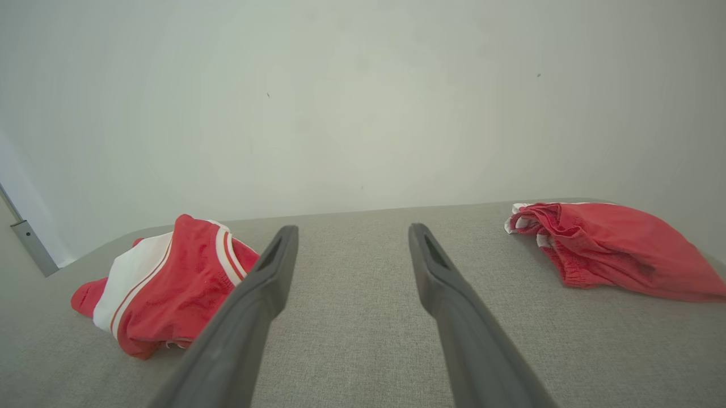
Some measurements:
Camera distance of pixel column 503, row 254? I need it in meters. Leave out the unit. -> 0.333
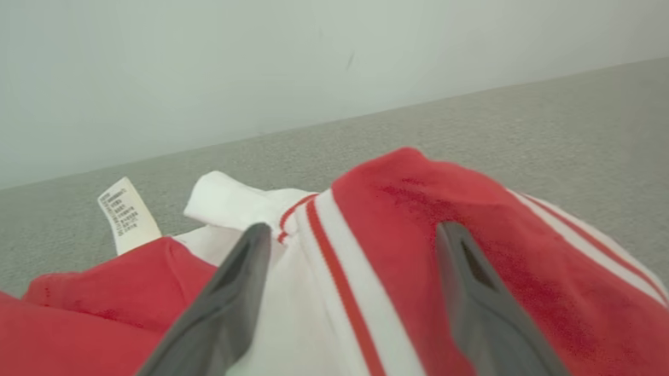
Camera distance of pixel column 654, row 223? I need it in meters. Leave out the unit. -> 0.222
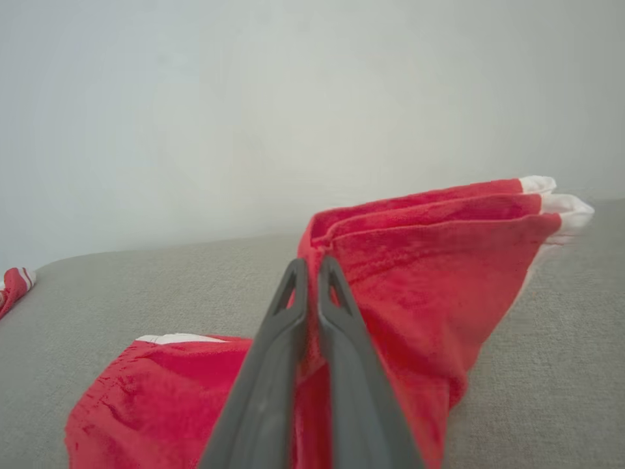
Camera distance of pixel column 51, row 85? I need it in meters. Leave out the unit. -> 0.570
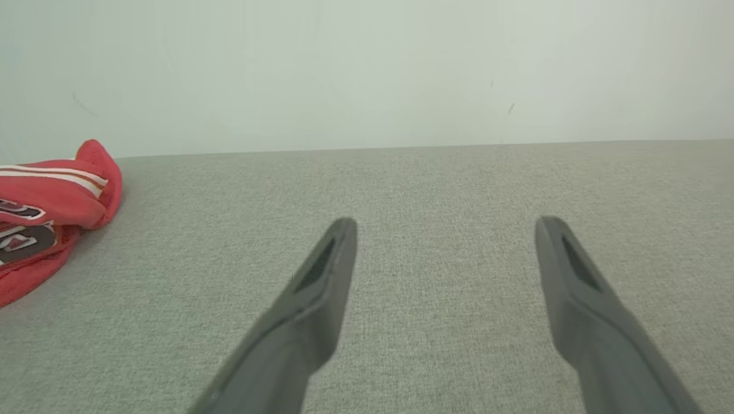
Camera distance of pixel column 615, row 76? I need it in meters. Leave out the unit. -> 0.609
